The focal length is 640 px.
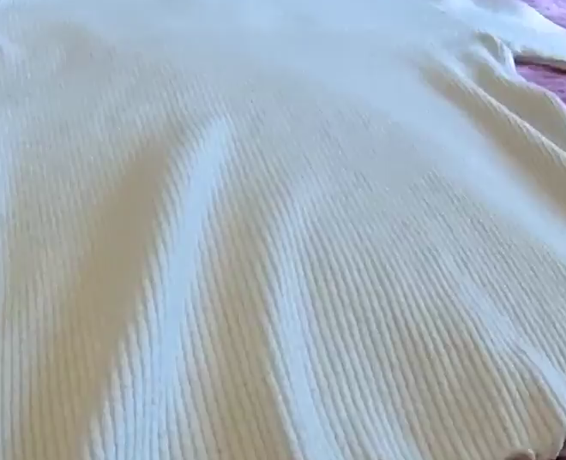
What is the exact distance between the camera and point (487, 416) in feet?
0.670

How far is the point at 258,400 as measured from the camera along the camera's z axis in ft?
0.644

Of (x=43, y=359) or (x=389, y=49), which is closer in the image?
(x=43, y=359)

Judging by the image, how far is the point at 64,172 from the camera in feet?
0.925

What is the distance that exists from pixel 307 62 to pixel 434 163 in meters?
0.113

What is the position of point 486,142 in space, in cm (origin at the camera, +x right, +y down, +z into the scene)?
(11.4, -5.0, 34.2)

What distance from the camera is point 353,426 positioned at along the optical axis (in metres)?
0.196

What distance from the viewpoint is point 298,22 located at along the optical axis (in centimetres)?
43.5

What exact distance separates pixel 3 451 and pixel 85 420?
0.028 metres

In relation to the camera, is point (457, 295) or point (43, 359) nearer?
point (43, 359)

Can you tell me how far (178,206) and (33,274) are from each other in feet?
0.210

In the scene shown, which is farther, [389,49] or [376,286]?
[389,49]

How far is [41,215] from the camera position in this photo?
0.854 feet

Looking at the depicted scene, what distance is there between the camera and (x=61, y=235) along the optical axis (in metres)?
0.251

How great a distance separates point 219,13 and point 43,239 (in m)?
0.247

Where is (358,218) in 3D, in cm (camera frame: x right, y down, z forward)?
(3.2, -0.6, 27.2)

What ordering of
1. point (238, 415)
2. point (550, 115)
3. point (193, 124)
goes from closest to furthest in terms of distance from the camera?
point (238, 415)
point (193, 124)
point (550, 115)

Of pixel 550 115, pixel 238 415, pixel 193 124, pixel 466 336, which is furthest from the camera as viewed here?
pixel 550 115

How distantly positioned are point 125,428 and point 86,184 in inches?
5.23

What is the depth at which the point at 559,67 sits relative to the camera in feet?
1.484

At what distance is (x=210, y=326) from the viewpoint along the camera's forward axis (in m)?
0.216

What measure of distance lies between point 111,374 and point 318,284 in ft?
0.283

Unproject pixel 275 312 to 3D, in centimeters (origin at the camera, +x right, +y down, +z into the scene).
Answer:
(-0.2, 2.8, 22.4)
